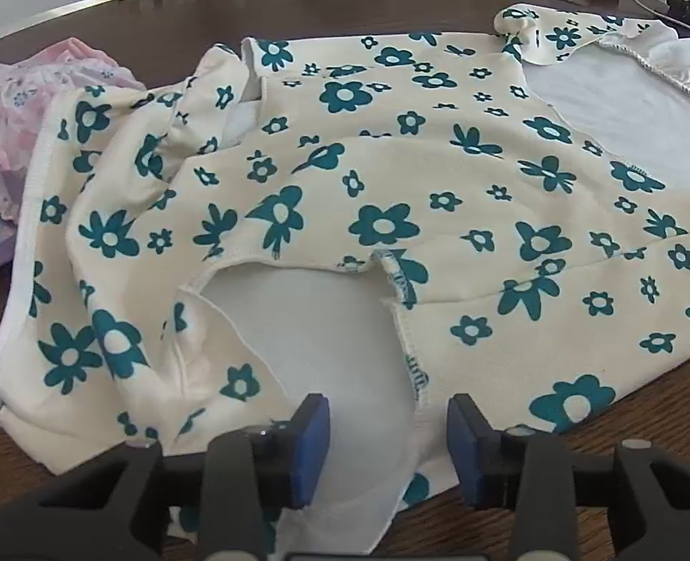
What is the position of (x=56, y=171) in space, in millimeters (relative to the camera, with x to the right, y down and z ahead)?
(-140, -52, 226)

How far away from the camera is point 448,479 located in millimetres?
151

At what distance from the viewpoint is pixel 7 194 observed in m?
0.232

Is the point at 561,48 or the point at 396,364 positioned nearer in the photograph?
the point at 396,364

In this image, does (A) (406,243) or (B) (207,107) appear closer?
(A) (406,243)

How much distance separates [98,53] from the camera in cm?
36.9

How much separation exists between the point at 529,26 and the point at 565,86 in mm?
60

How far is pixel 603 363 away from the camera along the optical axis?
0.575ft

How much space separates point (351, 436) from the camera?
0.163 meters

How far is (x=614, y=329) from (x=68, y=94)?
0.916 ft

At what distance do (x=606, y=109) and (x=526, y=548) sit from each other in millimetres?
333

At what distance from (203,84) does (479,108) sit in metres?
0.160

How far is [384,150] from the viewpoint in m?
0.260

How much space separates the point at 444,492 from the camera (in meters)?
0.153

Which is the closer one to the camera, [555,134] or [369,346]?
[369,346]

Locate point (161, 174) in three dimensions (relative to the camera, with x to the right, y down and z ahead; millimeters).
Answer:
(-93, -53, 252)

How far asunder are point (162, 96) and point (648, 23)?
0.450 metres

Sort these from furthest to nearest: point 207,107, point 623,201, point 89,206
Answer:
1. point 207,107
2. point 623,201
3. point 89,206

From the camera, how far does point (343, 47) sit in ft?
1.187

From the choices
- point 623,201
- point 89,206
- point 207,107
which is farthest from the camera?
point 207,107

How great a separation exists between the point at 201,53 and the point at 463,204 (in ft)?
0.965

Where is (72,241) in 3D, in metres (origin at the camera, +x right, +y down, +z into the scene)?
(-0.116, -0.017, 0.205)

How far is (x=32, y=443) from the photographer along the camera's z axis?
0.157 meters
